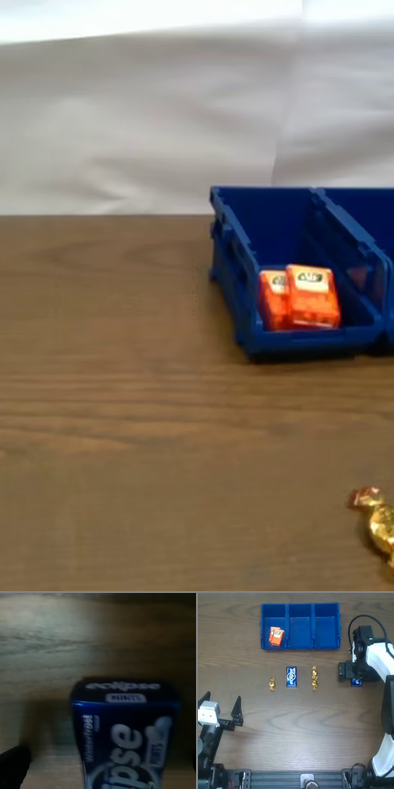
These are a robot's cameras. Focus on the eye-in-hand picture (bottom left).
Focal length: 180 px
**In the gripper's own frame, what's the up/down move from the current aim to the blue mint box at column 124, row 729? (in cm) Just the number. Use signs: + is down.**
-3

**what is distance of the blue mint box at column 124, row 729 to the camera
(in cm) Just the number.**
7

